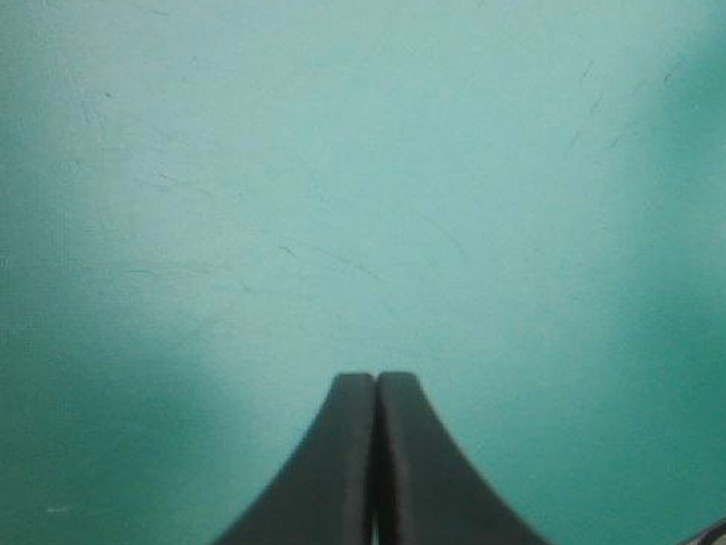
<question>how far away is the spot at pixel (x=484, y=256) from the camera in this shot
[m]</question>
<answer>0.352 m.</answer>
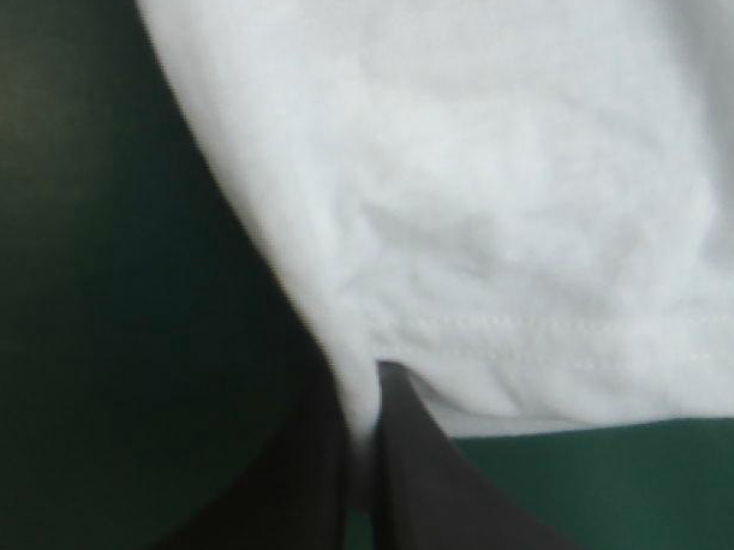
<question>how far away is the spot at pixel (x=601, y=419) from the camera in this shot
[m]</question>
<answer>0.125 m.</answer>
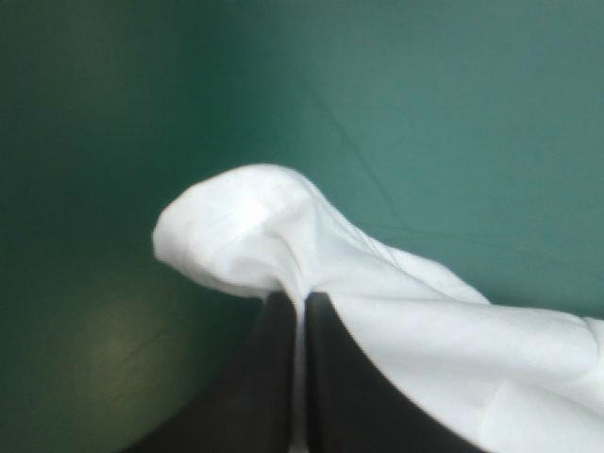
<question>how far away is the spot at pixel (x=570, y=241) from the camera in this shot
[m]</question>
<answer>0.245 m.</answer>
